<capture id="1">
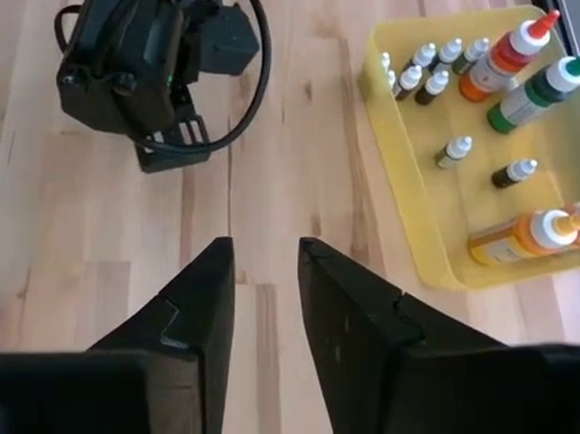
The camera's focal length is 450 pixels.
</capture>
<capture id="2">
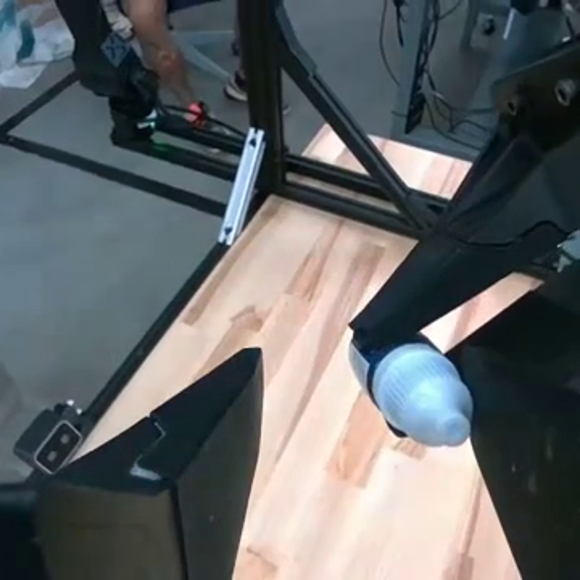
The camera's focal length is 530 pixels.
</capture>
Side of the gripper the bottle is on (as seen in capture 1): right
